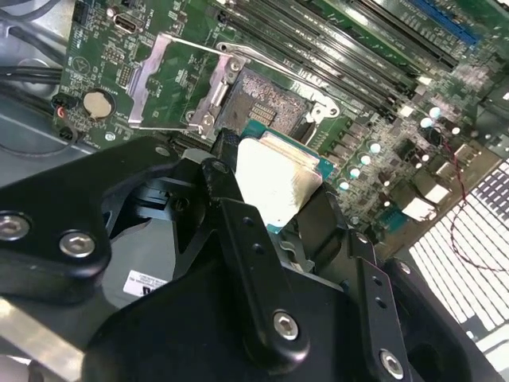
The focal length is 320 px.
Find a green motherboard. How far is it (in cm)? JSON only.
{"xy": [371, 83], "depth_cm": 22.9}
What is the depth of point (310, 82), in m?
0.229
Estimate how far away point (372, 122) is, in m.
0.247
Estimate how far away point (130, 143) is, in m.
0.097
